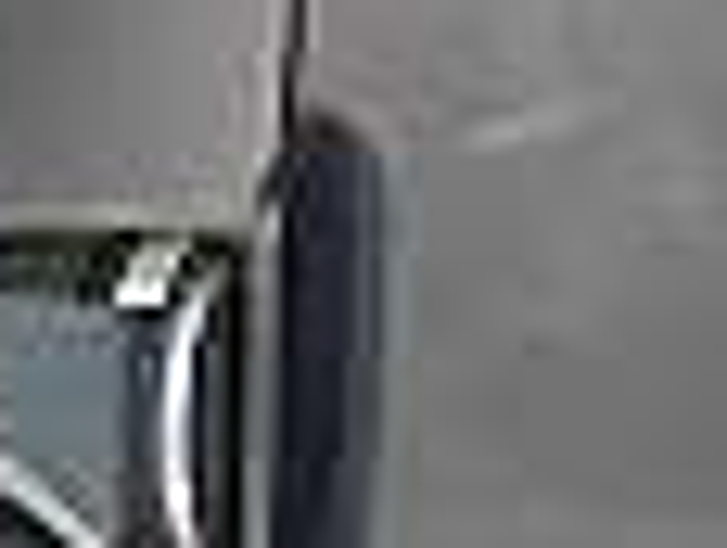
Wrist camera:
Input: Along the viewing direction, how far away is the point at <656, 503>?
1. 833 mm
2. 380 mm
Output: 2
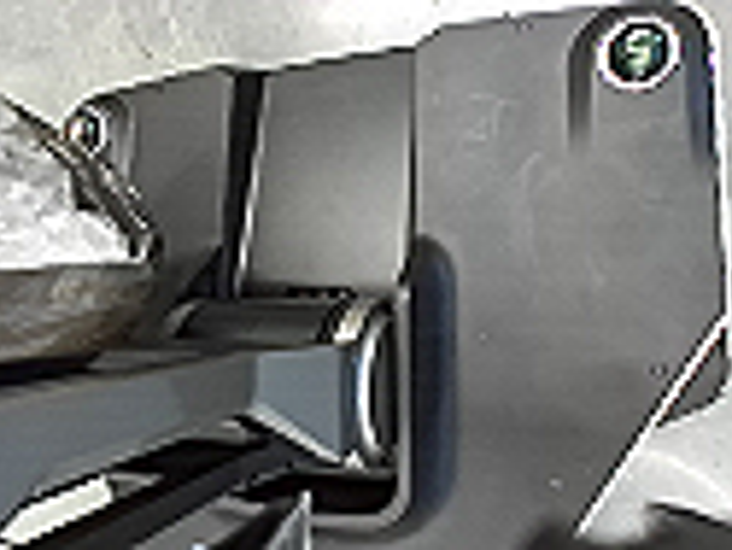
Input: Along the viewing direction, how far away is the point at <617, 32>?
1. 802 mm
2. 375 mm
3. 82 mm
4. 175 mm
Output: 2
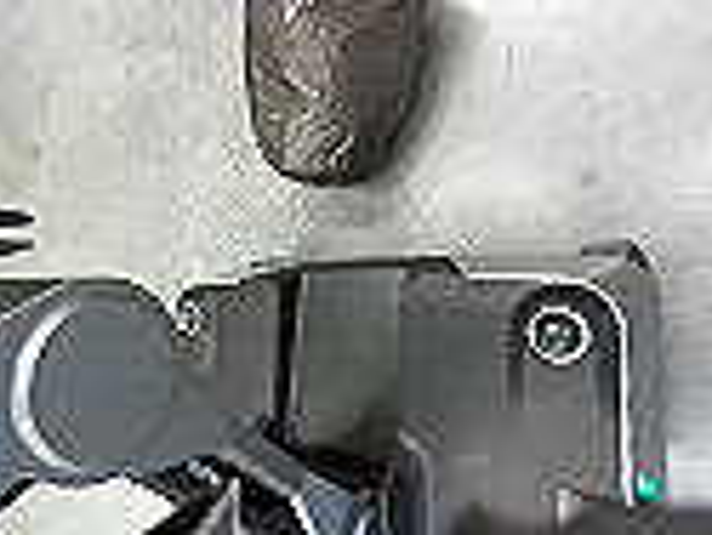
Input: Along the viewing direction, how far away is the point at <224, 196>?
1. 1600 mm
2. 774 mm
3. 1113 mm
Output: 3
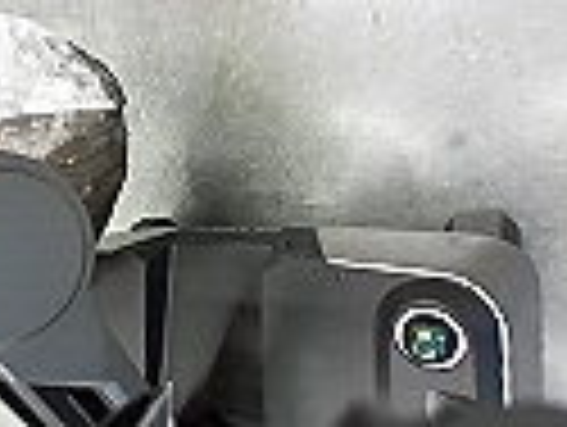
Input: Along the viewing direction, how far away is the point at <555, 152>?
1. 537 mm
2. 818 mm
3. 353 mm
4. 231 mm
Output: 1
